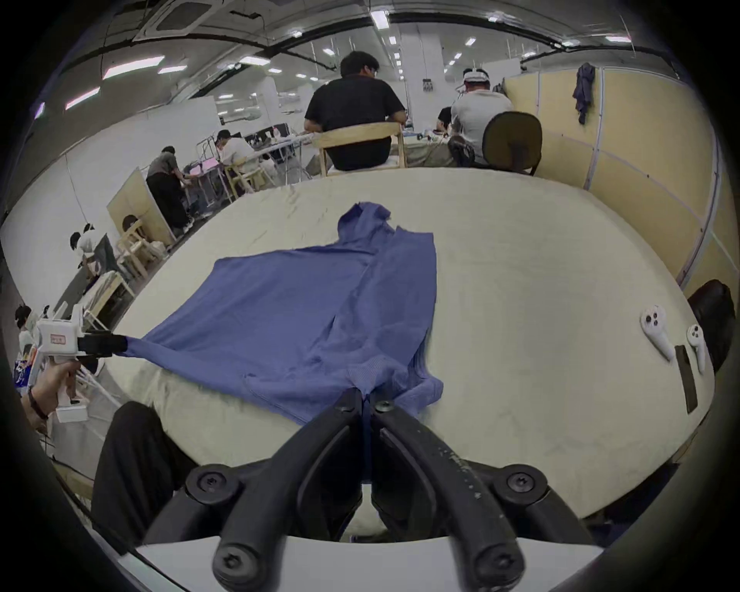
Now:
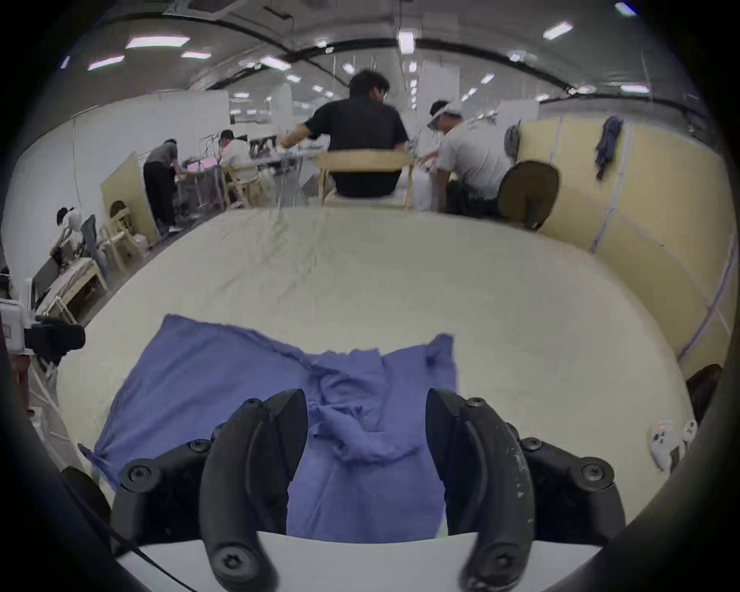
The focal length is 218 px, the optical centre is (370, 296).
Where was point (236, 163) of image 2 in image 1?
[237, 159]
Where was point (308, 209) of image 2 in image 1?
[315, 180]
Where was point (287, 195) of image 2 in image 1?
[292, 177]
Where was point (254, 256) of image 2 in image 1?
[277, 218]
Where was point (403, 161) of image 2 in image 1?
[390, 130]
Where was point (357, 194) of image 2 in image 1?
[354, 165]
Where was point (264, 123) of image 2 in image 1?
[253, 118]
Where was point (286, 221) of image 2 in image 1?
[297, 191]
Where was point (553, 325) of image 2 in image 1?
[522, 229]
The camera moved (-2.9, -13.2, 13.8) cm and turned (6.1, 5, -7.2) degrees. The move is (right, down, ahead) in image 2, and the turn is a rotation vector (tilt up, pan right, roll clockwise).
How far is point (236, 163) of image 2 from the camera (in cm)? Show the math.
Match in image 1: (237, 159)
Lens distortion: too large to triangulate
Depth by eye ≈ 223.9 cm
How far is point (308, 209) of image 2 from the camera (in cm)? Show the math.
Match in image 1: (315, 180)
Lens distortion: too large to triangulate
Depth by eye ≈ 86.6 cm
